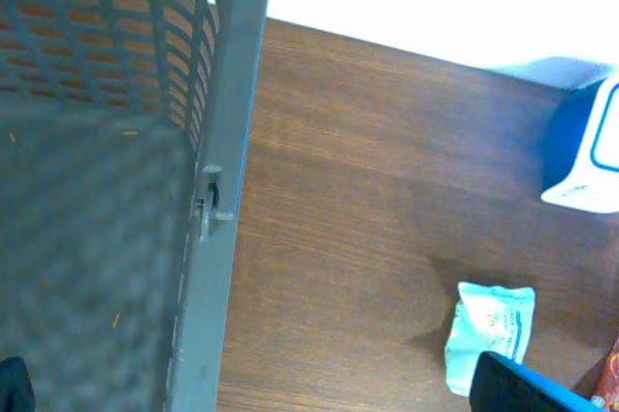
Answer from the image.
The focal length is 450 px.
How far forward, along the gripper's axis, is the packet located at (493,308) from the tips of the jaws, in cm?

28.6 cm

How far forward, along the gripper's axis, is the basket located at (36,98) from the tips of the jaws, in cm?

37.5 cm

Need the left-right offset of the packet located at (493,308) wrt the fingertips. I need it in cm.

right: 23.5 cm

Left or right: which way must the jaws travel to line up with the basket?

left

